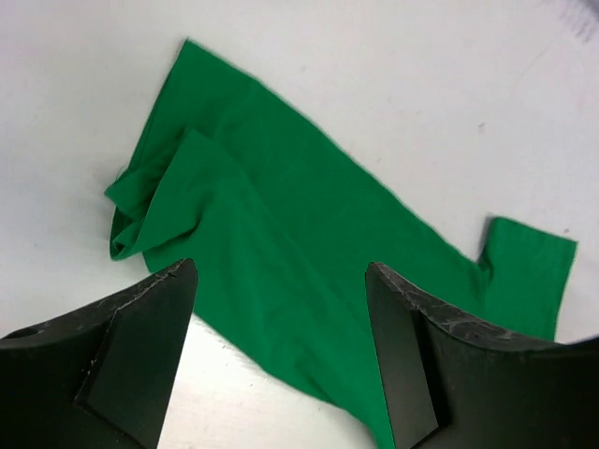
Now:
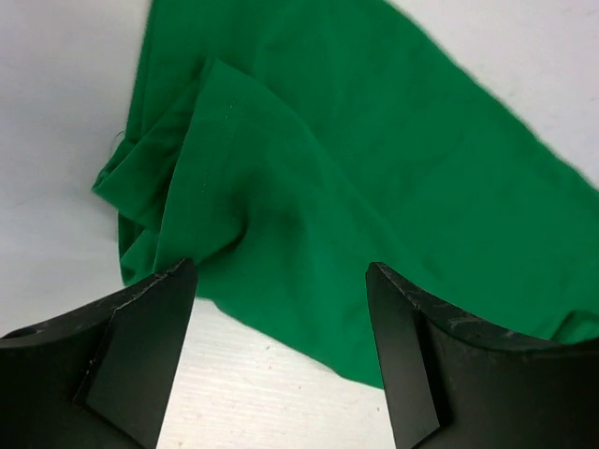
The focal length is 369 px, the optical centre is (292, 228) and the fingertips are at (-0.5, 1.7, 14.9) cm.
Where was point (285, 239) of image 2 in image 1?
[224, 242]
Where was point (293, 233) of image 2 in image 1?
[230, 239]
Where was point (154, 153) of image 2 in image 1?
[145, 178]
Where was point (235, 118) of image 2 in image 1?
[198, 163]
